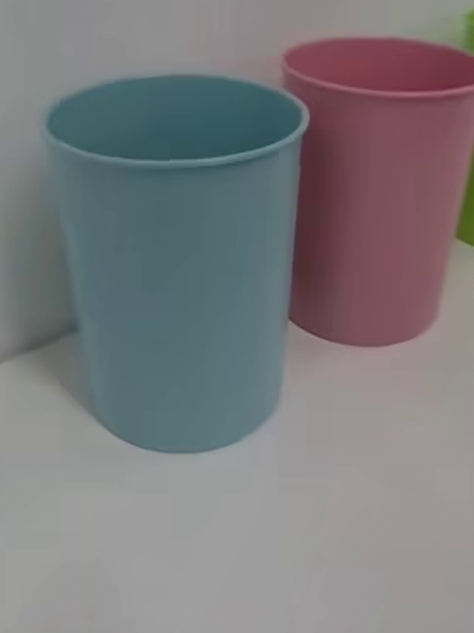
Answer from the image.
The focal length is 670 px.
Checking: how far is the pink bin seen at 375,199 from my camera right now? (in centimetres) 49.9
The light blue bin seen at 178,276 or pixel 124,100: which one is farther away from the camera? pixel 124,100
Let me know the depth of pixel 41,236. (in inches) 20.9
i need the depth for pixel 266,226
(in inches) 15.8
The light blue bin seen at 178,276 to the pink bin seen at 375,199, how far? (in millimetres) 184
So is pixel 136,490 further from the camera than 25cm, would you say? yes
